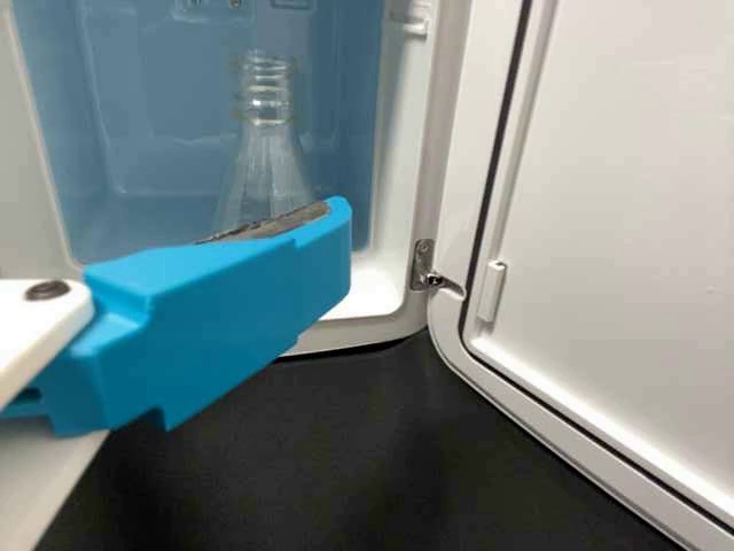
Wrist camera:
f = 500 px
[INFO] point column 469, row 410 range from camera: 279 millimeters
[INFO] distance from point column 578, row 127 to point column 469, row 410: 156 millimeters
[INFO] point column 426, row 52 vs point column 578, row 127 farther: point column 426, row 52
